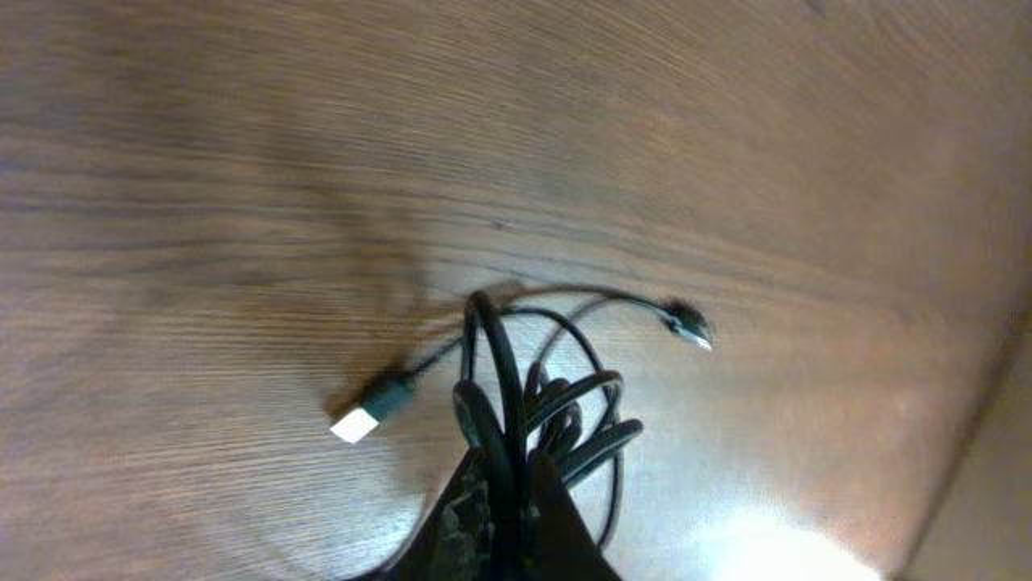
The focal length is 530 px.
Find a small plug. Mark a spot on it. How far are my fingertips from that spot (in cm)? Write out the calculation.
Where the fingertips would meet: pixel (512, 476), depth ≈ 9.5 cm
Small plug: pixel (384, 397), depth ≈ 19.6 cm
Ahead = object depth - fingertip depth = 19.6 - 9.5 = 10.1 cm
Right of the fingertips ≈ -4.9 cm
Down from the fingertips ≈ 0.6 cm
Total distance = sqrt(ahead^2 + right^2 + down^2) = sqrt(10.1^2 + (-4.9)^2 + 0.6^2) = 11.2 cm
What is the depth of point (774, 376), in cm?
35.6
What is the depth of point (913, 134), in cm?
35.1
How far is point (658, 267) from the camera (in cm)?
25.6
